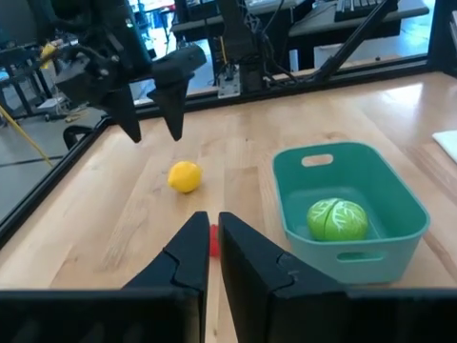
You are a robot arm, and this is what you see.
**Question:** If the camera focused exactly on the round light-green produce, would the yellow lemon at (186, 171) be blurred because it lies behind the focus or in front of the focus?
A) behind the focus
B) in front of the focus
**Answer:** A

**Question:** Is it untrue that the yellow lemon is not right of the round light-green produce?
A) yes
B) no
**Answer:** B

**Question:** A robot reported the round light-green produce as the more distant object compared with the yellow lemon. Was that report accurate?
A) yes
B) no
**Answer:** B

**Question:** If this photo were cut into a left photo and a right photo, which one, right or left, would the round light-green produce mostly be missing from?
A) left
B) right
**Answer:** A

